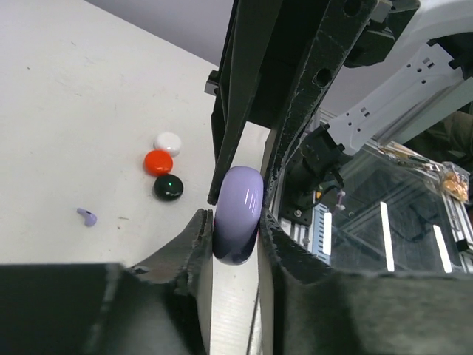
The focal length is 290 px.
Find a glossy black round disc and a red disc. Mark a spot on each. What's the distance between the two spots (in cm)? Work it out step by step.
Glossy black round disc: at (168, 188), depth ~ 47.0 cm
Red disc: at (158, 160), depth ~ 49.2 cm
Offset in the image plane ~ 5.1 cm
Depth offset = 49.2 - 47.0 = 2.2 cm
Straight-line distance = sqrt(offset in the image plane**2 + depth offset**2) = sqrt(5.1**2 + 2.2**2) = 5.6 cm
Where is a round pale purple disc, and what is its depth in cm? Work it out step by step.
Location: (240, 197)
Opposite edges: (228, 264), (246, 167)
Size in the image = sqrt((246 - 228)**2 + (264 - 167)**2) = 99 px
Real size ~ 4.4 cm
Distance = focal length * real size / size in the image = 290 * 4.4 / 99 = 12.9 cm
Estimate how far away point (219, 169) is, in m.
0.15
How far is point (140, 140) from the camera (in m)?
0.53
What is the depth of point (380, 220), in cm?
66.3
